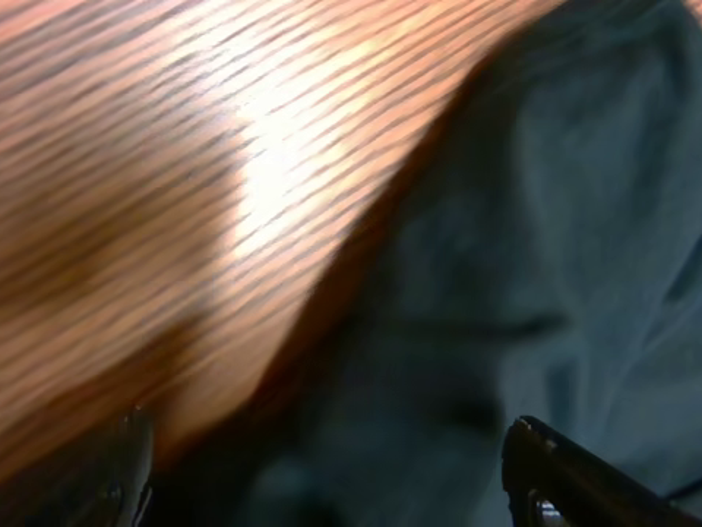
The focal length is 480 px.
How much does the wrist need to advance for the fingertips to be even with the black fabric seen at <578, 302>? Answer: approximately 6.0 cm
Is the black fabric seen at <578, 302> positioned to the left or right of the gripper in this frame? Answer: right
